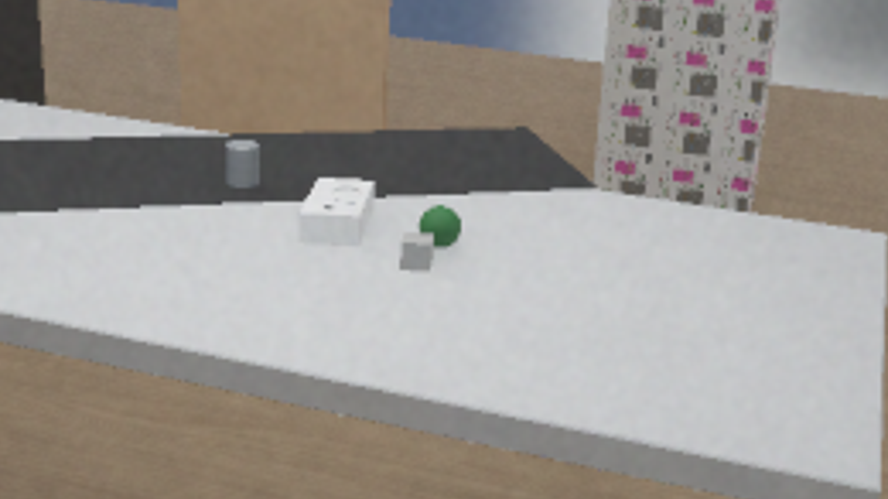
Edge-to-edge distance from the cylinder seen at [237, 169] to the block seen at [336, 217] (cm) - 8.6 cm
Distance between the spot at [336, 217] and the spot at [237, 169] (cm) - 18.9 cm
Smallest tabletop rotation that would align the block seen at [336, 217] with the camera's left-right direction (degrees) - 86°
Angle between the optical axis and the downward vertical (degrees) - 69°
